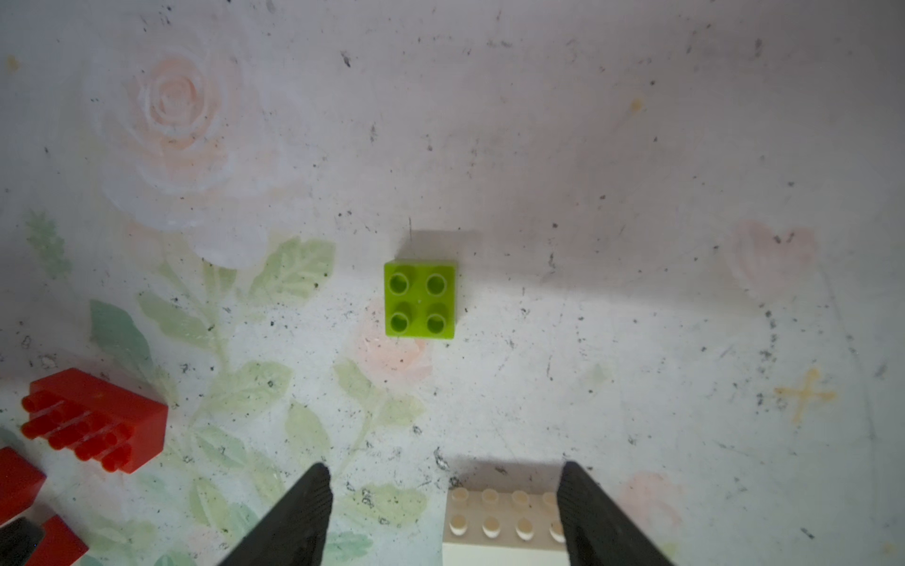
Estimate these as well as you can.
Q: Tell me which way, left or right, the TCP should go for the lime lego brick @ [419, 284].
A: left
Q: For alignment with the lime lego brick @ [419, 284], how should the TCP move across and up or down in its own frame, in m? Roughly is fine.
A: 0.01m to the left, 0.03m up
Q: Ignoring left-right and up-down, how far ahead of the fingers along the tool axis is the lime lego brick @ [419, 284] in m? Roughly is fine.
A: 0.06m
